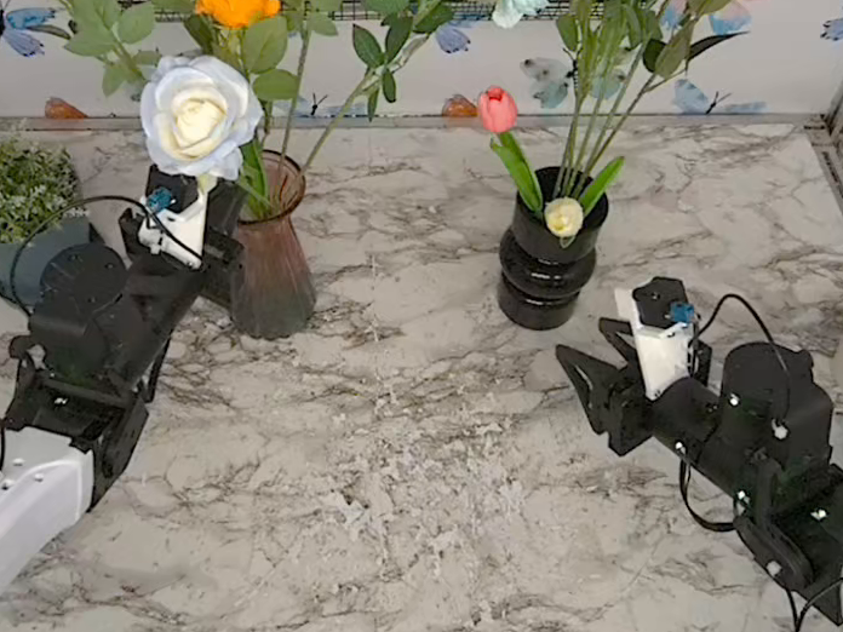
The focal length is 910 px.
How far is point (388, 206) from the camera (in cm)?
114.6
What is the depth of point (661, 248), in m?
1.10
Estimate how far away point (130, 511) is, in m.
0.90
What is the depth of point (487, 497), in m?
0.91
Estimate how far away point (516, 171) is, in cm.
89.6
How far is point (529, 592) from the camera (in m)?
0.85
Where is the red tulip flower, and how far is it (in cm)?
(499, 110), 82.3 cm
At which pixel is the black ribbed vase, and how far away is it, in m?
(551, 237), 0.788 m
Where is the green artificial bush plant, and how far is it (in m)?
(1, 190), 0.934 m
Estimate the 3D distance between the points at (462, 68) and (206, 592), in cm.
70.0
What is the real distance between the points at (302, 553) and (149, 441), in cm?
19.9
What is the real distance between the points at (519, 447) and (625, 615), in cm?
18.3
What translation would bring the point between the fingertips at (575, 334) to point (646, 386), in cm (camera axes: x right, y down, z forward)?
3.2, 2.7, -9.9
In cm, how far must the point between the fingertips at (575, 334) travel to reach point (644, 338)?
11.3
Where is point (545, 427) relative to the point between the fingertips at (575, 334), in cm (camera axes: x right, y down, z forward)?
0.3, 11.8, 14.7
